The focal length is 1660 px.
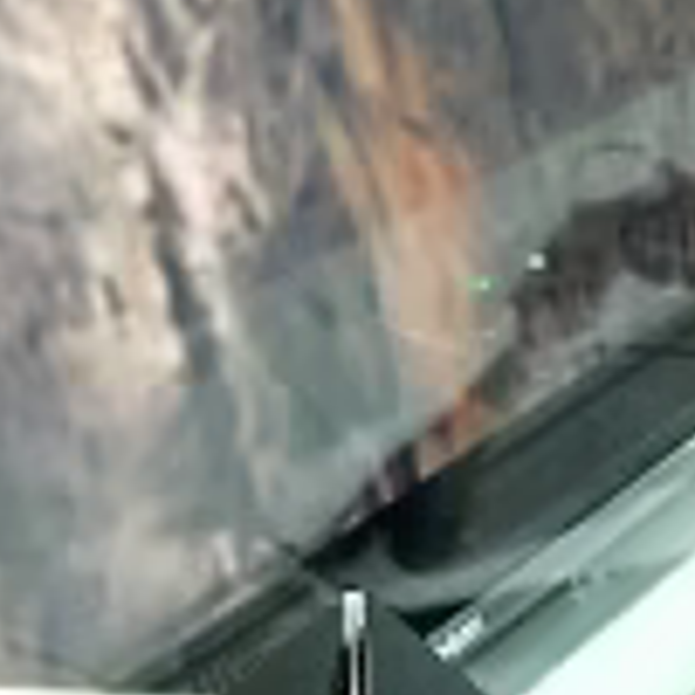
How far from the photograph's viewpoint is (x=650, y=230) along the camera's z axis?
0.53 m

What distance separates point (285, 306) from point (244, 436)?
0.04 metres

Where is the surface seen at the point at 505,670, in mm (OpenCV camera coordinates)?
(48, 97, 494)

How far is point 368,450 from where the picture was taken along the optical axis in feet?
1.52

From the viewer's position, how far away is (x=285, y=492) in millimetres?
447

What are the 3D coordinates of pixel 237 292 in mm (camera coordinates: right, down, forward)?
(-29, -14, 434)

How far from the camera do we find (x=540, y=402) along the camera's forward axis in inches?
19.83

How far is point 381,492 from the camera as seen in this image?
0.47 metres

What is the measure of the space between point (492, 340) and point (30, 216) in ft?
0.51

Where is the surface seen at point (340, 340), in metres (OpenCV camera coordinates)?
(-0.002, -0.002, 0.455)

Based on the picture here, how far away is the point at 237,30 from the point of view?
0.43 metres

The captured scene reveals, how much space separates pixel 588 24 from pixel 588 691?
20.4 centimetres

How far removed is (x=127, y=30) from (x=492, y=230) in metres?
0.13

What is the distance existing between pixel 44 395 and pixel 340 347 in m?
0.09

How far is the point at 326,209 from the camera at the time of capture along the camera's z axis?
0.45 m

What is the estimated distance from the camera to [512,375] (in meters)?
0.50

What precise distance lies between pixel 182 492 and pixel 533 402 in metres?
0.13

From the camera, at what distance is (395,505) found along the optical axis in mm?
471
